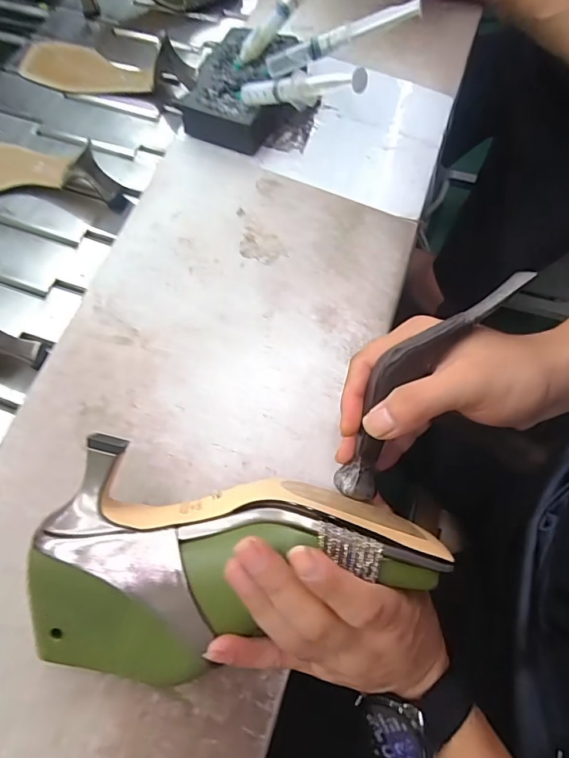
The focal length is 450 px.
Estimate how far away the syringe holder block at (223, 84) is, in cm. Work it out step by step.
Opposite edges: (246, 27), (247, 155)
Real span ≈ 12.6 cm
Span in the image = √((247 - 246)² + (155 - 27)²) = 128 px
Depth = focal length · real span / span in the image = 450 · 12.6 / 128 = 44.3 cm
